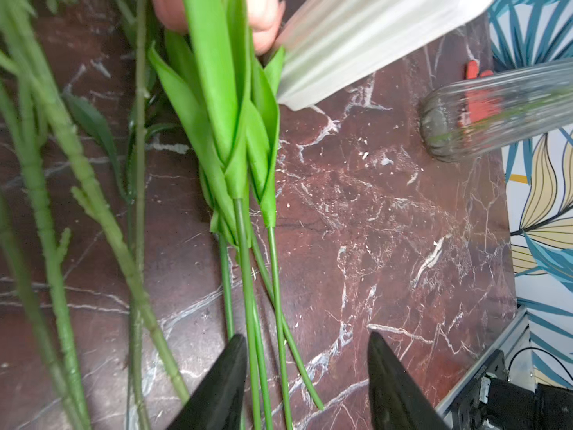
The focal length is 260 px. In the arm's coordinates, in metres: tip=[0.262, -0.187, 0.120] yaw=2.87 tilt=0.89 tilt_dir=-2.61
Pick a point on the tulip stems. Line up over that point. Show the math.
Tulip stems: pixel (245, 276)
Spot straight below the gripper: (203, 290)
Error right in the picture ≈ 0.009 m
Error up in the picture ≈ 0.013 m
Picture right, in the arm's axes = (cos(yaw), sin(yaw)) = (cos(2.87), sin(2.87)) = (-0.963, 0.268)
Picture up, in the arm's axes = (-sin(yaw), cos(yaw)) = (-0.268, -0.963)
Move = error right * picture right + error up * picture up = 0.009 * (-0.963, 0.268) + 0.013 * (-0.268, -0.963) = (-0.012, -0.010) m
Goal = tip + move = (0.262, -0.187) + (-0.012, -0.010) = (0.250, -0.197) m
Distance to move = sqrt((-0.012)^2 + (-0.010)^2) = 0.016 m
Lined up already (within 0.02 m)? 0.016 < 0.02, so yes
